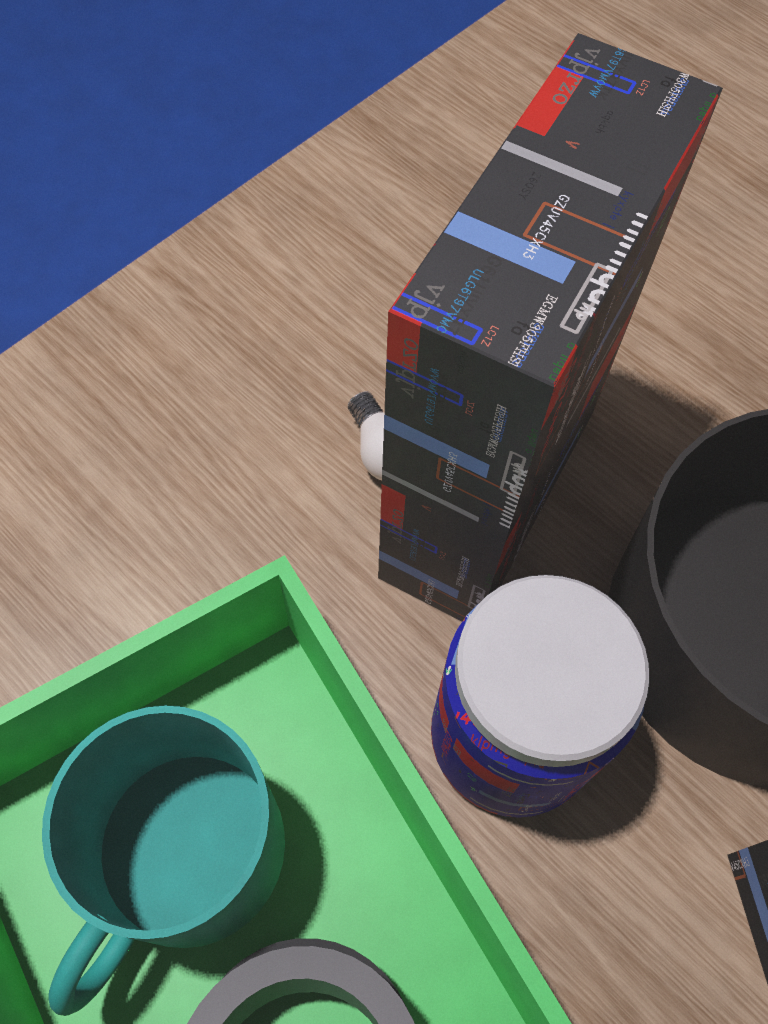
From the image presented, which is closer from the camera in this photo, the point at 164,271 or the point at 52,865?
the point at 52,865

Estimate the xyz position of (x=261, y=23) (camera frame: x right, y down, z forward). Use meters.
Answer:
(-0.205, -0.819, 1.648)

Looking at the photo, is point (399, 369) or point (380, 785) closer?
point (399, 369)

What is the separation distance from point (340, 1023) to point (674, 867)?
0.175 metres

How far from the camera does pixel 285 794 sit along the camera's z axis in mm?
488

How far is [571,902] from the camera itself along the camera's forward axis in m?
0.472

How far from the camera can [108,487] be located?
564 mm

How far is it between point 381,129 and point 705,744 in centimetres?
46.6

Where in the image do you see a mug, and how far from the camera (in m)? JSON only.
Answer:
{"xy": [157, 841], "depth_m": 0.474}

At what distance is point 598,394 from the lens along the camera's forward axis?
1.822 ft

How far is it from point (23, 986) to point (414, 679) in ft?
0.756

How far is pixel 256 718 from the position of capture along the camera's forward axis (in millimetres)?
505

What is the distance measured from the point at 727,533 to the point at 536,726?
22.9 cm

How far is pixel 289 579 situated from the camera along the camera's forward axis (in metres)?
0.461

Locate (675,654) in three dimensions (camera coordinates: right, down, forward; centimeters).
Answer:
(13.0, 6.3, 43.8)

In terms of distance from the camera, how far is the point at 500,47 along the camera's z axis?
2.396 ft

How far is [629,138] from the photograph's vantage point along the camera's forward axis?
36.5cm

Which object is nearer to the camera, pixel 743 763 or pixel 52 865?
pixel 52 865
